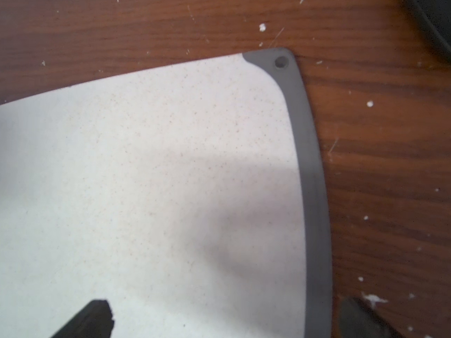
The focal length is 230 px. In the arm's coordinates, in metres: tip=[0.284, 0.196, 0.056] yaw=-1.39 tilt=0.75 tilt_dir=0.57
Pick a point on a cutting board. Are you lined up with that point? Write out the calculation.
Cutting board: at (143, 192)
Where the gripper would land, going straight down: (241, 283)
Gap right in the image ≈ -0.068 m
Gap up in the image ≈ 0.049 m
Image right, in the arm's axes = (cos(yaw), sin(yaw)) = (cos(-1.39), sin(-1.39)) = (0.180, -0.984)
Image up, in the arm's axes = (-sin(yaw), cos(yaw)) = (0.984, 0.180)
Move = gap right · image right + gap up · image up = -0.068 · (0.180, -0.984) + 0.049 · (0.984, 0.180) = (0.036, 0.076) m
Goal = tip + move = (0.284, 0.196) + (0.036, 0.076) = (0.320, 0.272) m
Distance to move = √(0.036² + 0.076²) = 0.084 m
Lined up (within 0.02 m)? 0.084 ≥ 0.02, so no
